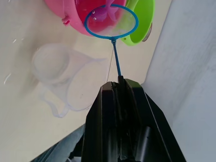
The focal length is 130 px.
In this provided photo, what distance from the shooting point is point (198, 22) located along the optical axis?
1.930 ft

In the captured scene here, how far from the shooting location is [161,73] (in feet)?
2.514

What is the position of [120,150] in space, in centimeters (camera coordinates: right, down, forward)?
(0.7, 3.7, 6.8)

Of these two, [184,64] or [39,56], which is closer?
[39,56]

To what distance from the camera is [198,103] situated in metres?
0.690

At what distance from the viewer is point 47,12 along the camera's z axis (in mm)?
180

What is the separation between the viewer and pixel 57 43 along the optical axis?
0.214m

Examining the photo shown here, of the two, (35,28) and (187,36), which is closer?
(35,28)

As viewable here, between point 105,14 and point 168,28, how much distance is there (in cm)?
50.6

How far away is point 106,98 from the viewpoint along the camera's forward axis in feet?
0.219

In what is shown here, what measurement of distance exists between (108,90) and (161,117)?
0.029 meters

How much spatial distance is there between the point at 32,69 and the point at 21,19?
72 millimetres

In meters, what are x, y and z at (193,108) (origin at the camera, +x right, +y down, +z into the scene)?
(0.466, 0.154, 0.715)

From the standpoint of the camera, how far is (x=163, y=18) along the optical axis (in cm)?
54.5

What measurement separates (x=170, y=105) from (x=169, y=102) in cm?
2.5

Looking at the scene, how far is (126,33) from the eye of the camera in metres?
0.167

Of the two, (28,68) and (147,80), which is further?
(147,80)
